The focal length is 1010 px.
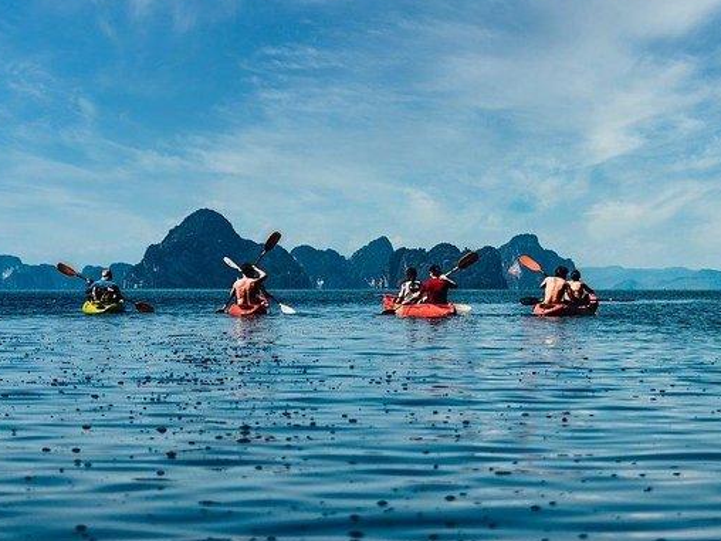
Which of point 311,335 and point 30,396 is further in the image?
point 311,335

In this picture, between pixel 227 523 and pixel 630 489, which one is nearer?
pixel 227 523

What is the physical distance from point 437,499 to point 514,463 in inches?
121

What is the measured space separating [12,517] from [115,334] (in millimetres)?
42684

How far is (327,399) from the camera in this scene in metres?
24.4

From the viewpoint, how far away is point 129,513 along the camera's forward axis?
1218 cm

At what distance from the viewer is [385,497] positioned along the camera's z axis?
43.4 feet

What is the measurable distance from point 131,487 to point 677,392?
17.4 m

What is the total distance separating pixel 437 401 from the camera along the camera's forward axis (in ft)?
79.5

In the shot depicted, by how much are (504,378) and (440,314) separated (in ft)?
113

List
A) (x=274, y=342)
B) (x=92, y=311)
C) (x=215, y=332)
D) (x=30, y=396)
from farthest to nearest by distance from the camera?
(x=92, y=311), (x=215, y=332), (x=274, y=342), (x=30, y=396)

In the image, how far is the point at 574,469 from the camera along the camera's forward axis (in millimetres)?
15443

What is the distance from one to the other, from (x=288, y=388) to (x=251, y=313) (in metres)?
42.4

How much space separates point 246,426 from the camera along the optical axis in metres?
19.7

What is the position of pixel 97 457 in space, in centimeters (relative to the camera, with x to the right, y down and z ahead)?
(-424, 302, 1613)

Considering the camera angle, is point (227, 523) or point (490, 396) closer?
point (227, 523)

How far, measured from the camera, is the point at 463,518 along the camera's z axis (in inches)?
473

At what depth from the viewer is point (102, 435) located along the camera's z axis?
18.6 meters

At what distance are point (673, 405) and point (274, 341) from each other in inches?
1017

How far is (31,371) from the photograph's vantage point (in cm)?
3190

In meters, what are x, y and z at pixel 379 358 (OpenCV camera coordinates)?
(0.71, 3.26, 37.43)

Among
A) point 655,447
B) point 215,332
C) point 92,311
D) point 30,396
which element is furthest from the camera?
point 92,311

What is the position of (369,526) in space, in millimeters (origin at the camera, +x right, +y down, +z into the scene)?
(106, 2945, 11614)
